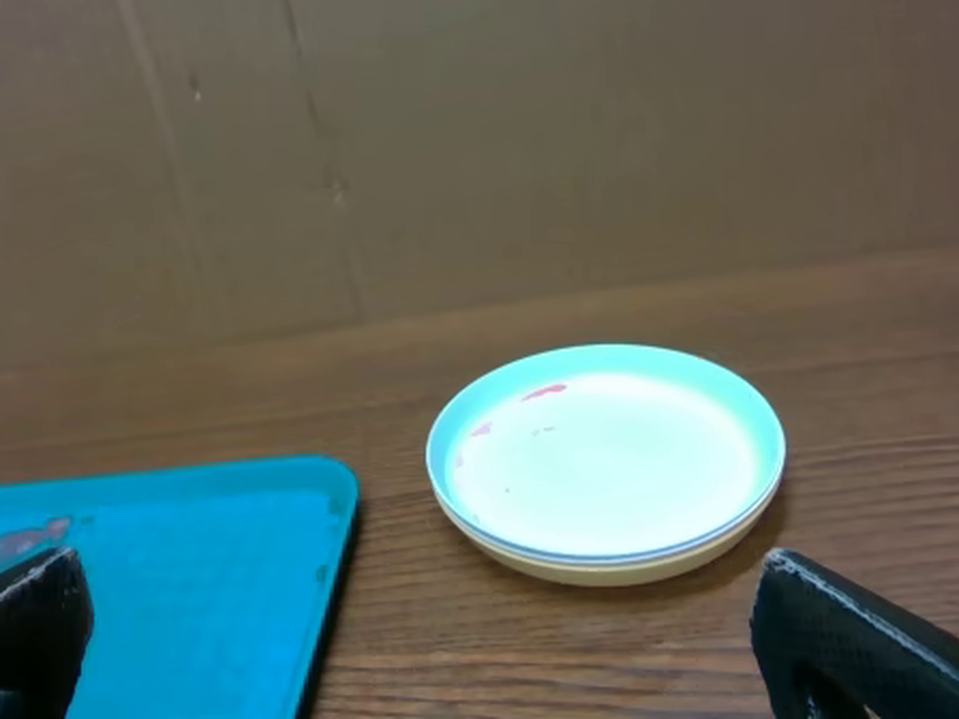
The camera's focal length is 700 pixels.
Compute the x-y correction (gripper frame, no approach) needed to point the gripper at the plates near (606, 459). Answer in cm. Right 10.4 centimeters and down 15.5 centimeters
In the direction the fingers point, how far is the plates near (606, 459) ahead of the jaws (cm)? 25.2 centimeters
